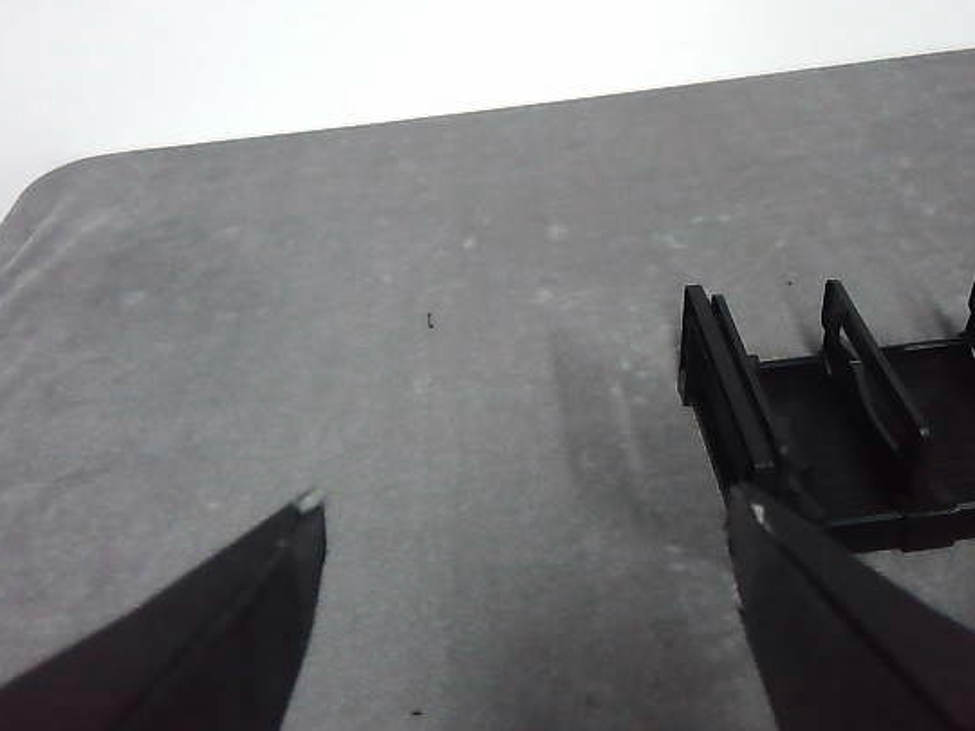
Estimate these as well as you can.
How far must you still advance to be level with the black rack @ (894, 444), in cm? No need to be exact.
Only counting the approach direction, the black rack @ (894, 444) is forward of the fingertip plane by 23 centimeters.
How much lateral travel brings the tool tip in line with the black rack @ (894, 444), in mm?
Centering the tool tip on the black rack @ (894, 444) calls for a sideways translation of 170 millimeters right.
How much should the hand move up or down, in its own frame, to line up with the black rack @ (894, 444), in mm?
The TCP, moving up or down in the gripper frame to center on the black rack @ (894, 444), needs to go 120 millimeters down.
